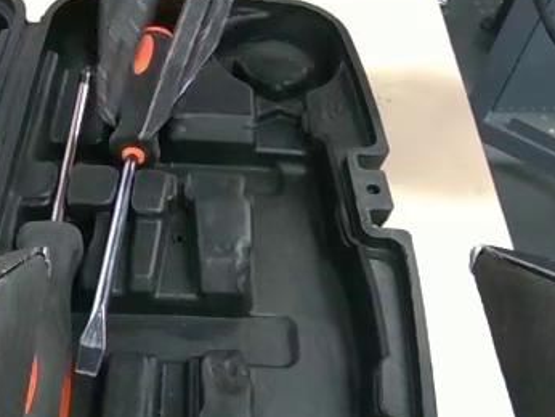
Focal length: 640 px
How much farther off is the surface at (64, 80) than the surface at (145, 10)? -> approximately 4.9 cm
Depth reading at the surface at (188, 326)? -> approximately 20.5 cm
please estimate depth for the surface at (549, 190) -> approximately 123.4 cm
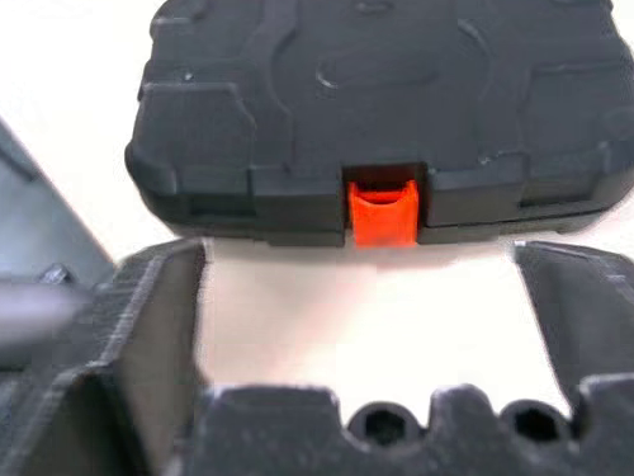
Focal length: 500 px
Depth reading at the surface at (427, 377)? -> approximately 21.2 cm
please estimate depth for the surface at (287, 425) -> approximately 5.1 cm
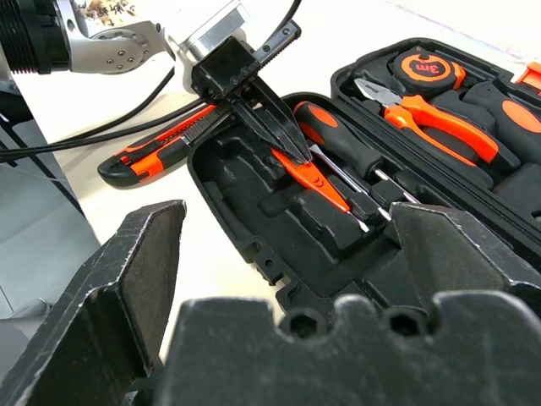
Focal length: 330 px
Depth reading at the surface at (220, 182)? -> approximately 24.8 cm
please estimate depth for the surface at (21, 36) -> approximately 20.9 cm
